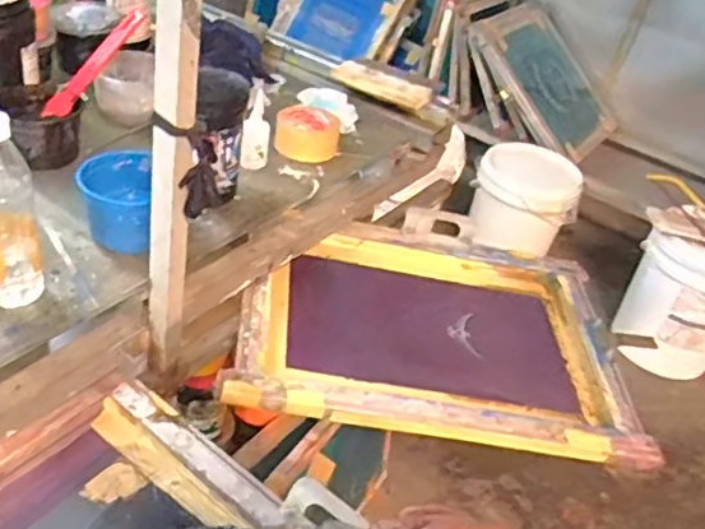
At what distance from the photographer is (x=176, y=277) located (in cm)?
80.7

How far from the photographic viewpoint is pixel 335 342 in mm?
1039

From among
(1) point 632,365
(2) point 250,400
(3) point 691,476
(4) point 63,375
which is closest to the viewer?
(4) point 63,375

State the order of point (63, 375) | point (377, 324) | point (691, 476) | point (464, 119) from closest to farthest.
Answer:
point (63, 375)
point (377, 324)
point (691, 476)
point (464, 119)

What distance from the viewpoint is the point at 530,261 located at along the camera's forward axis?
1.246 m

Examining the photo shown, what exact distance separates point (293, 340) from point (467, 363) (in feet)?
0.837

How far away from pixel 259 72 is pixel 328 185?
0.313 meters

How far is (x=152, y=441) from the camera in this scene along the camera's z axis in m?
0.823

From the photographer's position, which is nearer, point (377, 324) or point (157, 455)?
point (157, 455)

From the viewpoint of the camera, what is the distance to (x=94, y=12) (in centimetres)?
128.3

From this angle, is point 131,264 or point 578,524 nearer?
point 131,264

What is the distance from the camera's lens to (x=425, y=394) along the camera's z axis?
993 millimetres

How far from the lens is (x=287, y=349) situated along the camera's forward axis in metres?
1.019

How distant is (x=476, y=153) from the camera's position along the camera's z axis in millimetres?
2715

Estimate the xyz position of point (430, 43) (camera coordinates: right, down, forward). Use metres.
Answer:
(0.268, -0.776, 2.651)

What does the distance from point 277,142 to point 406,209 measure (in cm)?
24.3

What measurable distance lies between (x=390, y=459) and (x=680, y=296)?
959mm

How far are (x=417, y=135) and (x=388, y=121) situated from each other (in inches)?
2.33

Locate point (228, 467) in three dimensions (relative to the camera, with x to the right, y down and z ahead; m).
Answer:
(-0.136, 0.223, 0.795)

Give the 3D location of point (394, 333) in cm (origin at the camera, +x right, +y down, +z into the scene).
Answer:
(5.9, 9.9, 106.6)

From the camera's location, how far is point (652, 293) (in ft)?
7.173

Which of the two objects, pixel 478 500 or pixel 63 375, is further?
pixel 478 500

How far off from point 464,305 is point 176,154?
56.8 cm
